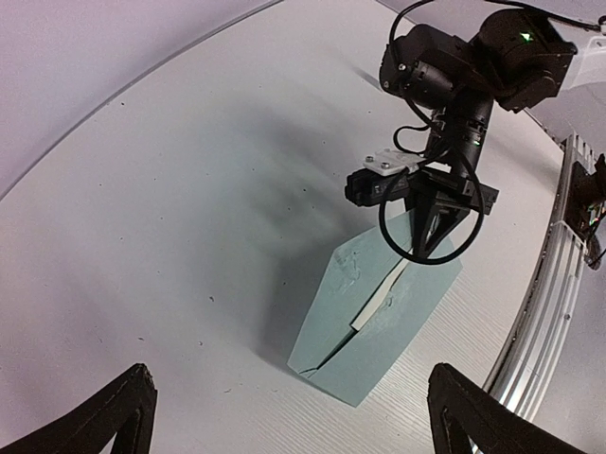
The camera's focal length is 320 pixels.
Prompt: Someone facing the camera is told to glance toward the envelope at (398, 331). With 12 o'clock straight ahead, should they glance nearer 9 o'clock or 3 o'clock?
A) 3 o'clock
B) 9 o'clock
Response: B

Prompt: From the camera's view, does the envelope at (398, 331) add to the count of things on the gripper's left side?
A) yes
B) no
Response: B

